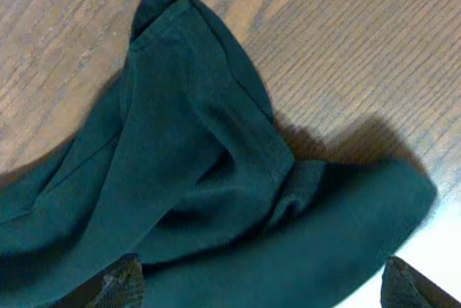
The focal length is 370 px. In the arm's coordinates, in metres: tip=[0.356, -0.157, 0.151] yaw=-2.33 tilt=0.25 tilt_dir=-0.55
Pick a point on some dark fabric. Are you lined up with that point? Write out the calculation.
Dark fabric: at (259, 231)
Where the gripper would land: (276, 164)
Gap right in the picture ≈ -0.011 m
Gap up in the picture ≈ -0.048 m
Picture right, in the arm's axes = (cos(yaw), sin(yaw)) = (cos(-2.33), sin(-2.33)) = (-0.688, -0.725)
Picture up, in the arm's axes = (-sin(yaw), cos(yaw)) = (0.725, -0.688)
Move = gap right × picture right + gap up × picture up = -0.011 × (-0.688, -0.725) + (-0.048) × (0.725, -0.688) = (-0.027, 0.041) m
Goal = tip + move = (0.356, -0.157) + (-0.027, 0.041) = (0.329, -0.116) m
Length of the move = √((-0.027)² + 0.041²) = 0.049 m
Lined up (within 0.02 m)? 0.049 ≥ 0.02, so no
